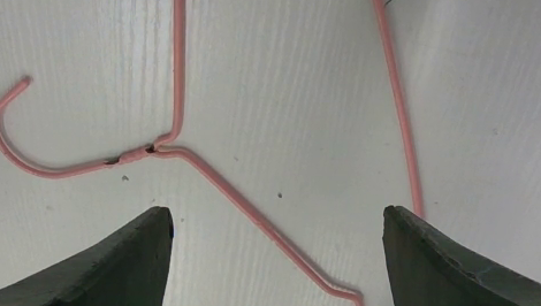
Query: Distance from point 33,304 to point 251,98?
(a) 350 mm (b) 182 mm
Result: (b)
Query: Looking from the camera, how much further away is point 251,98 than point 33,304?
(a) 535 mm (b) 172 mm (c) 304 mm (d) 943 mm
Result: (b)
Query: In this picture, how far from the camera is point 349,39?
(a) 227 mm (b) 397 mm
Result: (a)
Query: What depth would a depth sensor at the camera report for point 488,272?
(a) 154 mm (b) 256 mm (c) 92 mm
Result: (c)
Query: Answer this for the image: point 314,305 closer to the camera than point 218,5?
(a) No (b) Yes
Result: (a)
